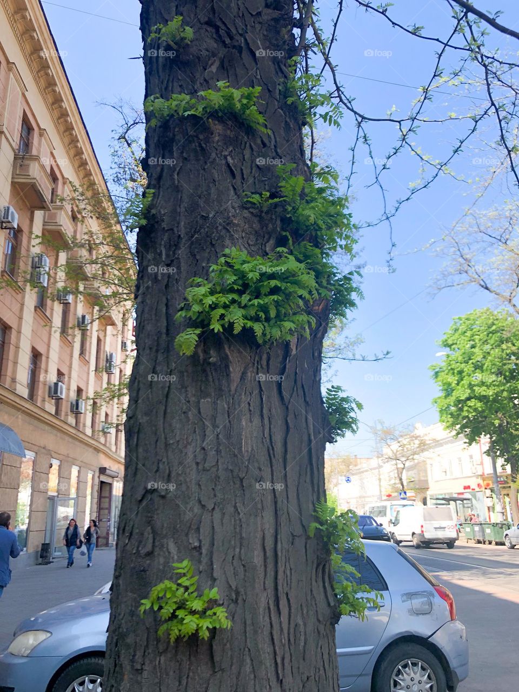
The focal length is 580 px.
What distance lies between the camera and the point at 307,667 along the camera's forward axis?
6.72 feet

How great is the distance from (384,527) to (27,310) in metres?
24.2

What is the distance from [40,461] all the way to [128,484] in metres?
20.4

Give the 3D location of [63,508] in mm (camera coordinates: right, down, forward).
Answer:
(-7842, 6522, 23312)

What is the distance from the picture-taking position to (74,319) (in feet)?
83.6

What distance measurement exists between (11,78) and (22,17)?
217 centimetres

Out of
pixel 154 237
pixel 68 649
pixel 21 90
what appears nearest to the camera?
pixel 154 237

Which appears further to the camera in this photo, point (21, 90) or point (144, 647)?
point (21, 90)

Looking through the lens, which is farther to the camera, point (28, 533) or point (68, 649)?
point (28, 533)

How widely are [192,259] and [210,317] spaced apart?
340 millimetres

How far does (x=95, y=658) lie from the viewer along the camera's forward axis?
4.77 m

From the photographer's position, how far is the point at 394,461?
60250 mm

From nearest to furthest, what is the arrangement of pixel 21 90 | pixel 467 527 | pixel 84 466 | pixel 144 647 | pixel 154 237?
pixel 144 647 < pixel 154 237 < pixel 21 90 < pixel 84 466 < pixel 467 527

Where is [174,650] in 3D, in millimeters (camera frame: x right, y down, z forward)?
(-278, 1001, 1915)

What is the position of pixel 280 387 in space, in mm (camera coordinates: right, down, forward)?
(84, 169, 2346)

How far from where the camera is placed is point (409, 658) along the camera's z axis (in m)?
5.28

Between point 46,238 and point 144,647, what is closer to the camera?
point 144,647

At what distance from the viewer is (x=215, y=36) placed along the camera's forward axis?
287 cm

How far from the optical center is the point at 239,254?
228 cm

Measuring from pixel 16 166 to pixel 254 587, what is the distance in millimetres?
19053

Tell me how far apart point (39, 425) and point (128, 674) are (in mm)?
20237

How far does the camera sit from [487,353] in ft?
116

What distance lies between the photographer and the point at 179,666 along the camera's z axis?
6.23 feet
